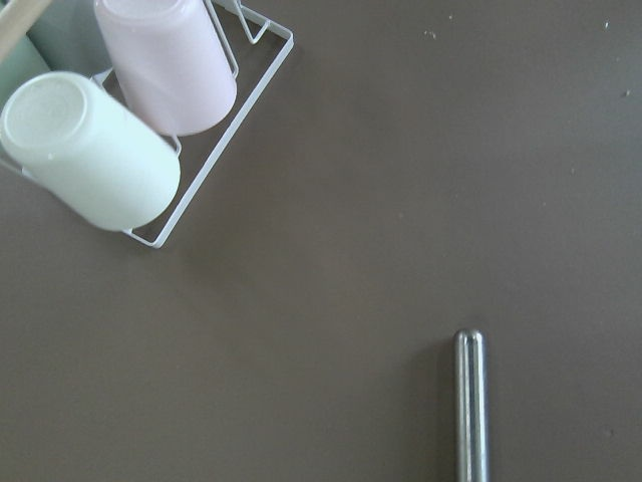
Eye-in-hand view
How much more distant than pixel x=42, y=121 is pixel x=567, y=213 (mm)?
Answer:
158 mm
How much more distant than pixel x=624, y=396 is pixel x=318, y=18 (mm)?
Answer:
63 mm
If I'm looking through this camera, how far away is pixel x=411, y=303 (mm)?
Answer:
384 mm
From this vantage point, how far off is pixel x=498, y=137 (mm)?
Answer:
412 mm
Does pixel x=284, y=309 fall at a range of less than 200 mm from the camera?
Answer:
no
